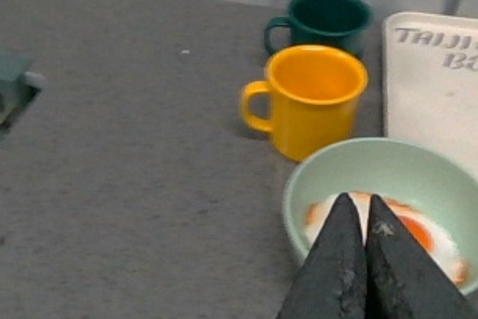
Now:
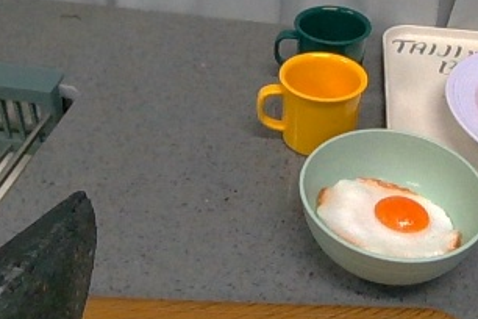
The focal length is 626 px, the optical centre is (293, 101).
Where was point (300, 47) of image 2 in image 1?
[293, 37]
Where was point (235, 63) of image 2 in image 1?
[221, 50]
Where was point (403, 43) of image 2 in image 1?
[407, 31]
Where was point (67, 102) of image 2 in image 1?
[35, 91]
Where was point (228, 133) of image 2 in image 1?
[210, 133]
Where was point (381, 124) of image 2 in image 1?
[380, 126]
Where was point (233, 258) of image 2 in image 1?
[208, 284]
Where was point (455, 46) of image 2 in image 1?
[464, 36]
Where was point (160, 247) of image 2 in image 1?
[125, 269]
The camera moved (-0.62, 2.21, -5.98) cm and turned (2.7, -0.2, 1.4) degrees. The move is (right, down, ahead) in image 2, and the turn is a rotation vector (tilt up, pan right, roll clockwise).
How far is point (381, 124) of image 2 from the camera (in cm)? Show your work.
Same point in image 1: (380, 126)
Lens distortion: small
With the camera's turn undone = (380, 126) rotated by (-2.7, 0.2, -1.4) degrees = (383, 153)
Shift in y = 153 − 124 = 29 px
Pixels from centre = 153 − 101 = 52 px
Depth = (focal length × move down − pixels from centre × move ahead) / shift = (626 × 2.21 − 52 × (-5.98)) / 29 = (1383.46 − (-310.96)) / 29 = 1694.42 / 29 = 58.4 cm
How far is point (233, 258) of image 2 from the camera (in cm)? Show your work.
Same point in image 1: (208, 284)
Lens distortion: small
With the camera's turn undone = (208, 284) rotated by (-2.7, 0.2, -1.4) degrees = (214, 318)
Shift in y = 318 − 258 = 60 px
Pixels from centre = 318 − 101 = 217 px
Depth = (focal length × move down − pixels from centre × move ahead) / shift = (626 × 2.21 − 217 × (-5.98)) / 60 = (1383.46 − (-1297.66)) / 60 = 2681.12 / 60 = 44.7 cm
